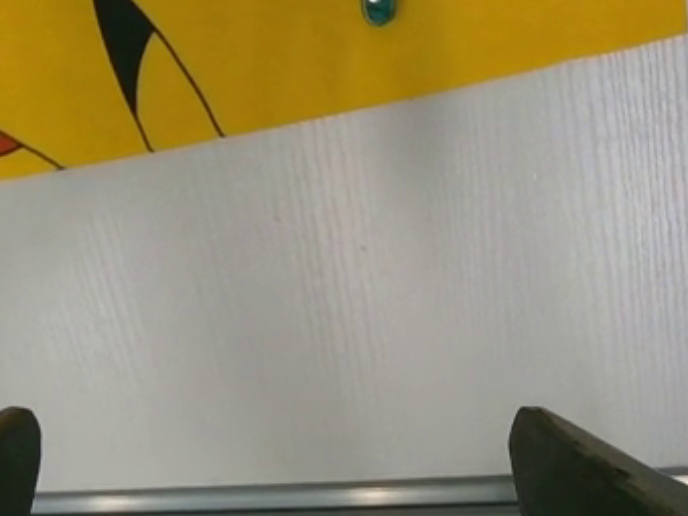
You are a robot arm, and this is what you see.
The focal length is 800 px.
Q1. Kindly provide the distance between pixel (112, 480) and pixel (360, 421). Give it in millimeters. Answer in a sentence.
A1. The straight-line distance between pixel (112, 480) and pixel (360, 421) is 137 mm.

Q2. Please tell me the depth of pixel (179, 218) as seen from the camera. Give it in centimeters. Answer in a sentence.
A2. Measured from the camera, pixel (179, 218) is 35 cm away.

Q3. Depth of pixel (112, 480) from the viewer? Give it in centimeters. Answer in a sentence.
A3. The distance between the lens and pixel (112, 480) is 40 cm.

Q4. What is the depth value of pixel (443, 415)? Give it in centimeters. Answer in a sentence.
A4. Seen from the camera, pixel (443, 415) lies at a depth of 36 cm.

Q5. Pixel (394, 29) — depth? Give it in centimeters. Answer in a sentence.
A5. In camera coordinates, pixel (394, 29) has a depth of 31 cm.

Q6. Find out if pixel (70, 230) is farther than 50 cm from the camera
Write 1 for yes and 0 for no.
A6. 0

